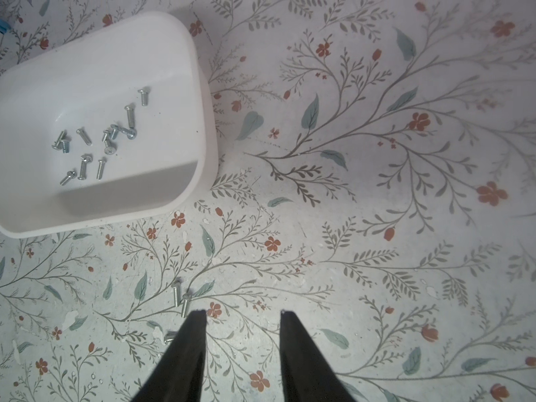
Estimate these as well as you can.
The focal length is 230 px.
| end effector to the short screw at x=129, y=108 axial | 21.4 centimeters |
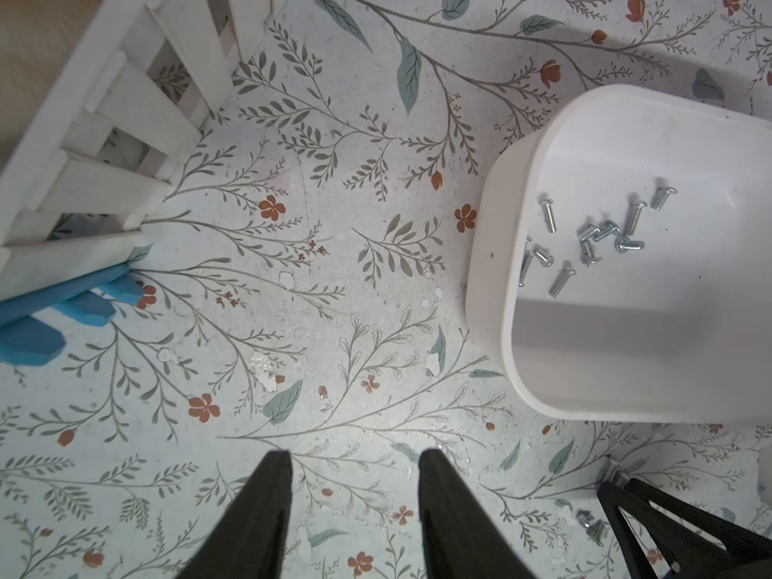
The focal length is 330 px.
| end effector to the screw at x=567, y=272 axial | 15.1 centimeters |
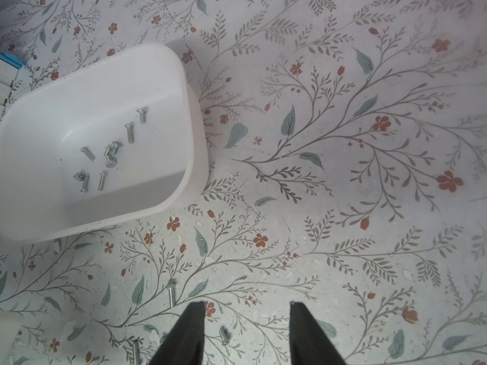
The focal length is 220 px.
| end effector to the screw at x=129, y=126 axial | 22.4 centimeters |
